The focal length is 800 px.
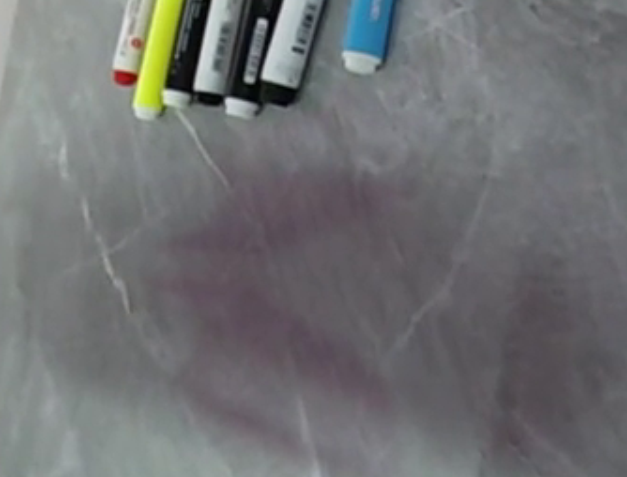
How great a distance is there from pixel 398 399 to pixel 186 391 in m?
0.136

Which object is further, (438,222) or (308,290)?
(308,290)

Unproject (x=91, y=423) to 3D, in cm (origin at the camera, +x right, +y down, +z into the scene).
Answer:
(-13.1, 10.8, 44.9)

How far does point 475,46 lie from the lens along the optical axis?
0.265 m

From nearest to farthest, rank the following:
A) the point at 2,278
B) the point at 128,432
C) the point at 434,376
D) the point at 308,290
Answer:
the point at 434,376, the point at 308,290, the point at 128,432, the point at 2,278

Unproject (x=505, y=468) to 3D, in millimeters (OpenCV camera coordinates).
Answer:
(61, 71, 237)

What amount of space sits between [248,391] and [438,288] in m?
0.111

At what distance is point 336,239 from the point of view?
0.307 meters

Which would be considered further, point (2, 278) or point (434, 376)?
point (2, 278)

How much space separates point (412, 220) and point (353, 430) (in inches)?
3.16

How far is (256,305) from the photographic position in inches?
13.42

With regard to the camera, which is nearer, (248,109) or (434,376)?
(434,376)

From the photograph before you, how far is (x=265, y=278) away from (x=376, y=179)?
0.072 metres

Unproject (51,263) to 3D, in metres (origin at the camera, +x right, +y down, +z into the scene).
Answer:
(-0.173, 0.016, 0.508)

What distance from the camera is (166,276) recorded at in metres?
0.399

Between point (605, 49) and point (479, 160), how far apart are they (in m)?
0.058

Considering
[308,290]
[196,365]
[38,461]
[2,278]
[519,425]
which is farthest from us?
[2,278]

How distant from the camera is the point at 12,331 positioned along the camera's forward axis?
55.8 centimetres

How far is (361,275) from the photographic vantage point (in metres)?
0.296

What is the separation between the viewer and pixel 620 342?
0.214m

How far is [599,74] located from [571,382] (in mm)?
93

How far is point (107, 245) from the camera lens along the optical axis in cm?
45.1

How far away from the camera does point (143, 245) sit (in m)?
0.420
